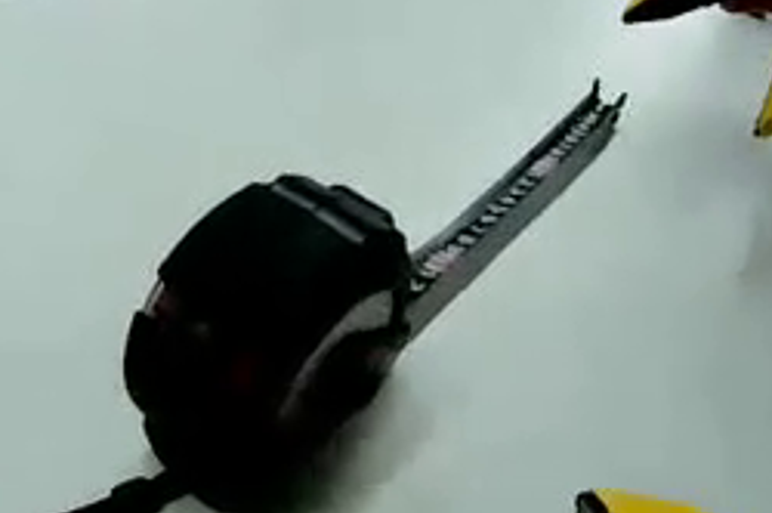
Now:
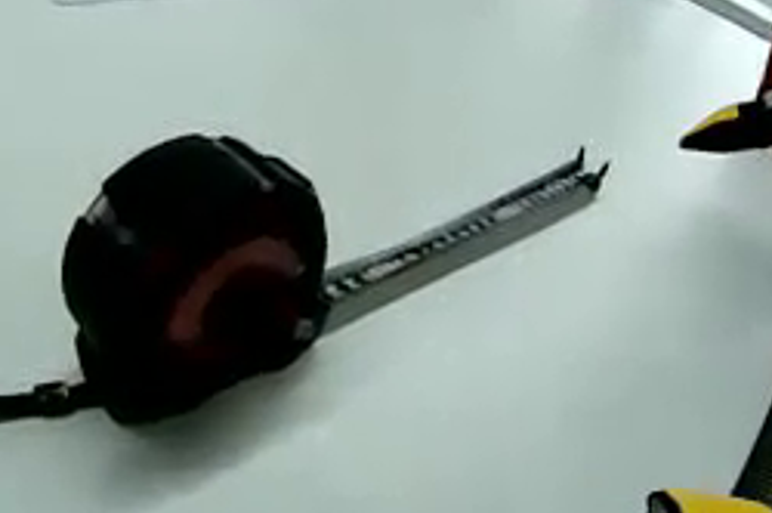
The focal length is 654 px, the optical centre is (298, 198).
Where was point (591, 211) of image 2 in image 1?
[617, 147]
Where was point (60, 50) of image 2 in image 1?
[15, 49]
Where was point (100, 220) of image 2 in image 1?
[163, 312]
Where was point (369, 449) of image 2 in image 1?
[474, 470]
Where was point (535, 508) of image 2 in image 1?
[642, 493]
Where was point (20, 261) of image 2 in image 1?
[39, 326]
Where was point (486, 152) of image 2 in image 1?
[495, 92]
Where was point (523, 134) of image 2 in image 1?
[523, 64]
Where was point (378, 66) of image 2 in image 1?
[357, 8]
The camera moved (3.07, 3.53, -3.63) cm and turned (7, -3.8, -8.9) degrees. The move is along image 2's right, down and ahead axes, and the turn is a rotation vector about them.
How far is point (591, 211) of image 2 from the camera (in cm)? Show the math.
Match in image 1: (617, 147)
Lens distortion: too large to triangulate
Depth by eye ≈ 40.1 cm
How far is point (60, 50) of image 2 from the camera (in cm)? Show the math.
Match in image 1: (15, 49)
Lens distortion: too large to triangulate
Depth by eye ≈ 46.3 cm
